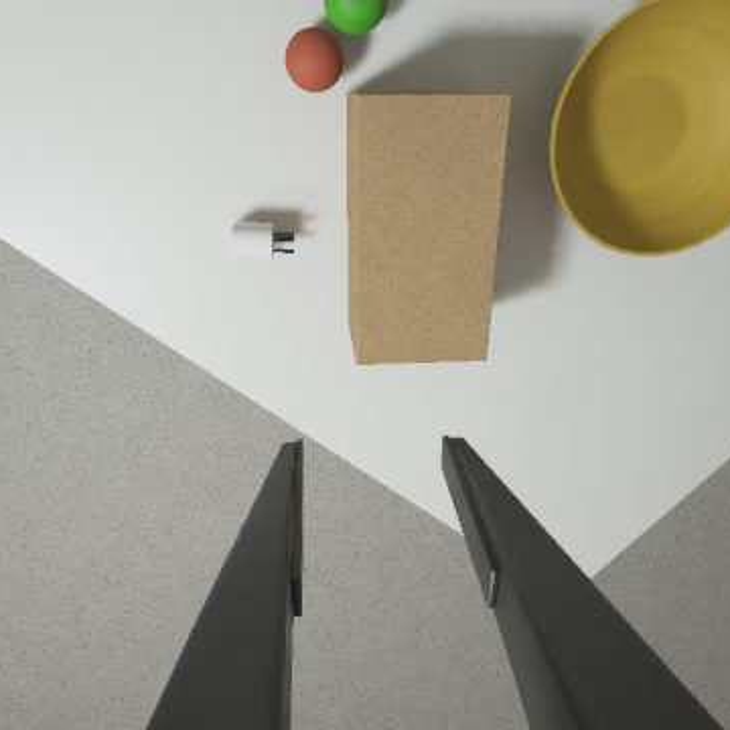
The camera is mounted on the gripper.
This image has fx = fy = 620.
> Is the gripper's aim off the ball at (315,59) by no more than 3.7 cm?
No.
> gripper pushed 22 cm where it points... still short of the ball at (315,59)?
Yes.
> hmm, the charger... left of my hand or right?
Left.
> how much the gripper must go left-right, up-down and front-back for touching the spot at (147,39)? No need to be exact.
Left: 12 cm, up: 9 cm, forward: 38 cm.
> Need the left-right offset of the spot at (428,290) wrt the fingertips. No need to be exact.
Right: 6 cm.
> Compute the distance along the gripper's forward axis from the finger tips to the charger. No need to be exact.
35 cm.
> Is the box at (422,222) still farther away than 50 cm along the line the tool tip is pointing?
No.
